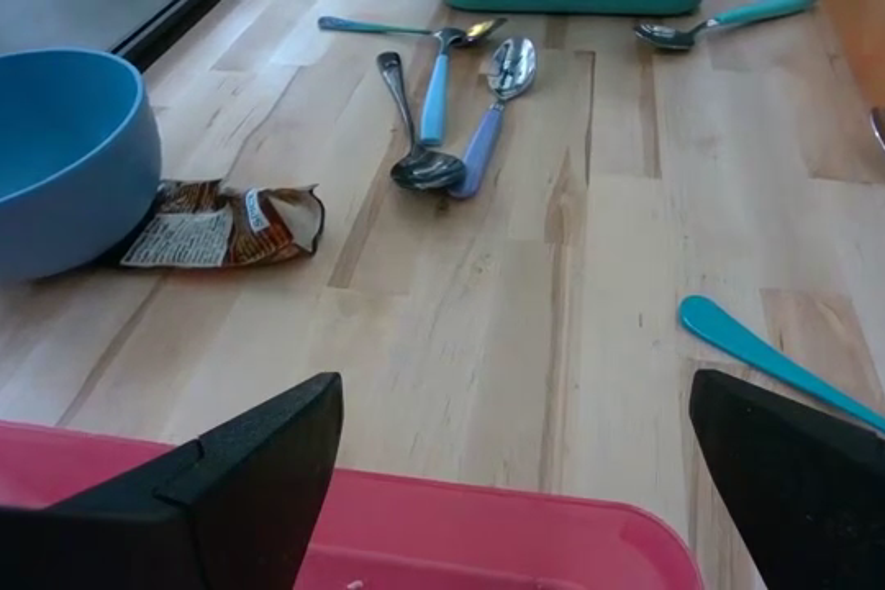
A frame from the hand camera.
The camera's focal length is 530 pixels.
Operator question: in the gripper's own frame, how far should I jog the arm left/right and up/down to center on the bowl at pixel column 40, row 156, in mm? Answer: 275 mm left; 28 mm up.
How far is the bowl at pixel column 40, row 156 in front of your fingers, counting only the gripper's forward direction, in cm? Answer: About 23.6 cm.
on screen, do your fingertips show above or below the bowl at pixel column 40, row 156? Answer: Below.
